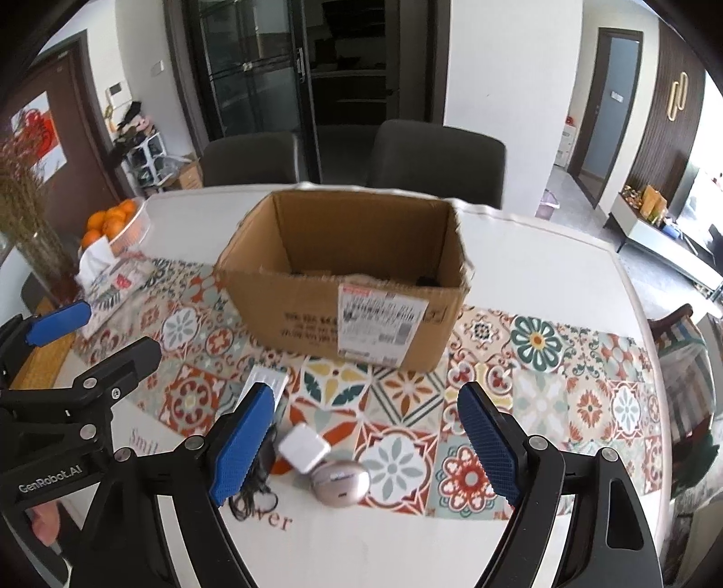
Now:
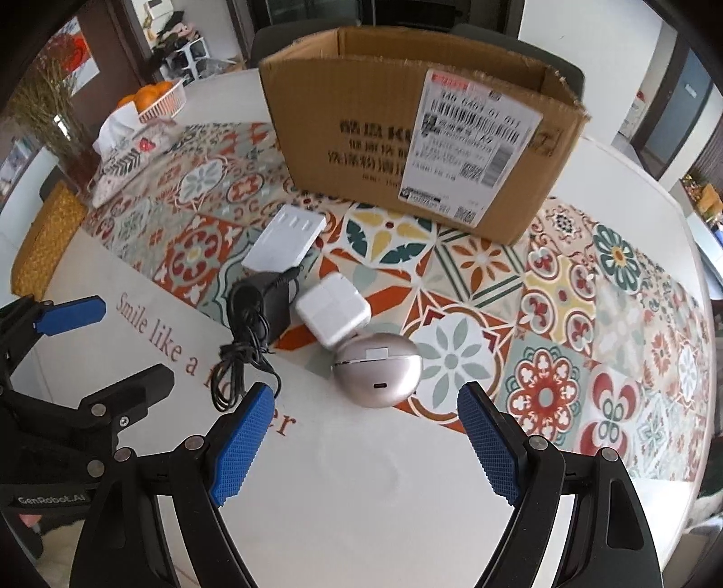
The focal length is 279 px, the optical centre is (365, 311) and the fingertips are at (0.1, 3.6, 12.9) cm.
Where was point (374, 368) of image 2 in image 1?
[337, 484]
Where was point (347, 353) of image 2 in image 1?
[318, 476]
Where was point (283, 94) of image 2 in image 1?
[238, 290]
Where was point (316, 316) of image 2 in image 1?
[292, 455]
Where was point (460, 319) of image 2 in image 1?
[395, 438]
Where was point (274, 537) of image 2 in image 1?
out of view
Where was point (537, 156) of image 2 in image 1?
[431, 324]
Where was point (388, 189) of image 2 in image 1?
[329, 350]
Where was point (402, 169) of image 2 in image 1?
[336, 339]
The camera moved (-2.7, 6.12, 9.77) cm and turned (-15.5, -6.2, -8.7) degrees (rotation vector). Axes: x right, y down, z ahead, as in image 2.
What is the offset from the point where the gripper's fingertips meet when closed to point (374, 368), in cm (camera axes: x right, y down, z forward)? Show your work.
Match in image 1: (337, 484)
Lens distortion: too large to triangulate
Depth by eye ~ 18.1 cm
Right of the camera = (x - centre x) * depth / focal length = (374 - 365) * 18.1 / 279 = 0.6 cm
Down from the camera = (y - centre y) * depth / focal length = (368 - 311) * 18.1 / 279 = 3.7 cm
Offset = (right, down, depth) - fingertips = (0.6, 3.7, 18.1) - (0.1, 3.6, 12.9) = (0.5, 0.1, 5.2) cm
Between the fingers? no
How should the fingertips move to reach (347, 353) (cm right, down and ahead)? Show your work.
Match in image 1: (318, 476)
Lens distortion: too large to triangulate
Depth by eye ~ 18.8 cm
Right of the camera = (x - centre x) * depth / focal length = (347 - 365) * 18.8 / 279 = -1.2 cm
Down from the camera = (y - centre y) * depth / focal length = (353 - 311) * 18.8 / 279 = 2.8 cm
Offset = (right, down, depth) - fingertips = (-1.2, 2.8, 18.8) - (0.1, 3.6, 12.9) = (-1.3, -0.8, 5.9) cm
Between the fingers? no
